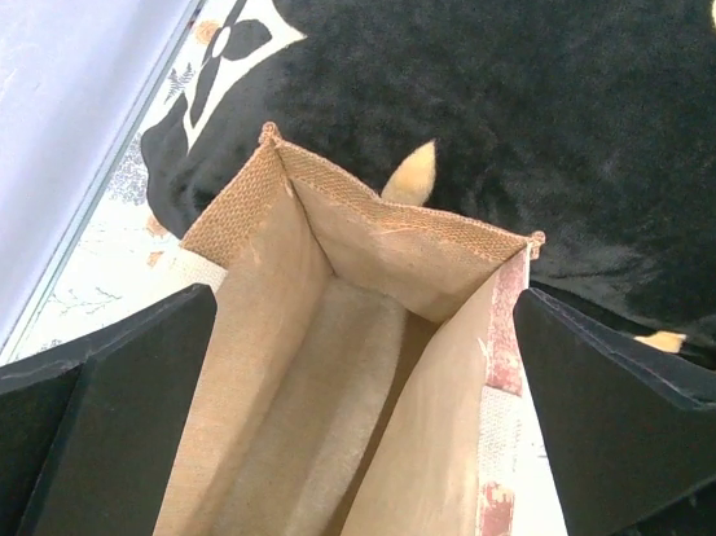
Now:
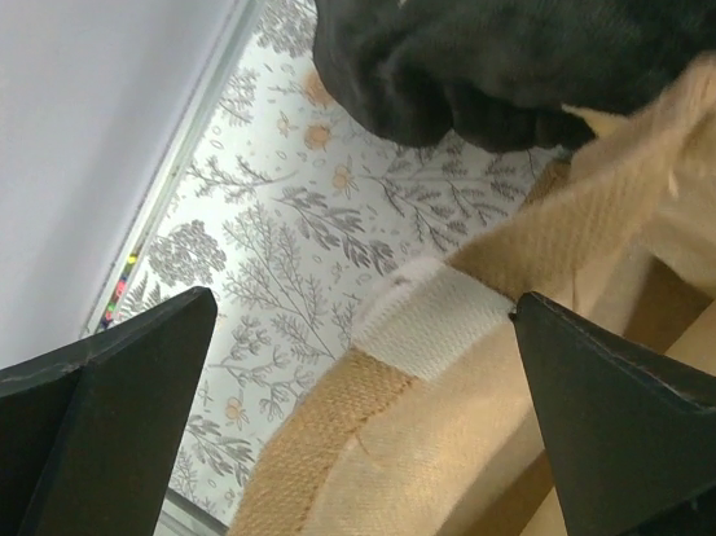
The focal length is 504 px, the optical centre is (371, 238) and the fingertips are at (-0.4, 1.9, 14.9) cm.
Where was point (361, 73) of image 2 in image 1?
[174, 202]
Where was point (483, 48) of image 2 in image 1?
[236, 173]
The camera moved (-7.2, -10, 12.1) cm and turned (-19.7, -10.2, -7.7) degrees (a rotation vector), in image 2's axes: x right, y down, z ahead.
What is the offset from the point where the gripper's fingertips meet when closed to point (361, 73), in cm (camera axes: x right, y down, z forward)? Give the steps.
Match in image 1: (174, 202)
Lens distortion: small
Without the rotation = (174, 202) rotated by (19.7, 10.2, 7.7) degrees = (277, 1)
Shift in x = 277 - 361 = -84 px
Pixels from centre = 277 - 371 = -94 px
Depth = (focal length · move right - pixels from centre · move ahead) / shift = (504 · (-7.2) - (-94) · 12.1) / (-84) = (-3628.8 - (-1137.4)) / (-84) = -2491.4 / (-84) = 29.7 cm
Right of the camera = (x - centre x) · depth / focal length = (361 - 371) · 29.7 / 504 = -0.6 cm
Down from the camera = (y - centre y) · depth / focal length = (73 - 238) · 29.7 / 504 = -9.7 cm
Offset = (right, down, depth) - fingertips = (-0.6, -9.7, 29.7) - (-0.4, 1.9, 14.9) = (-0.2, -11.6, 14.8) cm
Between the fingers? no
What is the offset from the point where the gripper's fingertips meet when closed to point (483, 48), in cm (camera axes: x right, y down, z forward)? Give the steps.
Match in image 1: (236, 173)
Lens distortion: small
Without the rotation = (236, 173) rotated by (19.7, 10.2, 7.7) degrees = (342, -28)
Shift in x = 342 - 483 = -141 px
Pixels from centre = 342 - 371 = -29 px
Depth = (focal length · move right - pixels from centre · move ahead) / shift = (504 · (-7.2) - (-29) · 12.1) / (-141) = (-3628.8 - (-350.9)) / (-141) = -3277.9 / (-141) = 23.2 cm
Right of the camera = (x - centre x) · depth / focal length = (483 - 371) · 23.2 / 504 = 5.2 cm
Down from the camera = (y - centre y) · depth / focal length = (48 - 238) · 23.2 / 504 = -8.7 cm
Offset = (right, down, depth) - fingertips = (5.2, -8.7, 23.2) - (-0.4, 1.9, 14.9) = (5.6, -10.6, 8.3) cm
Between the fingers? no
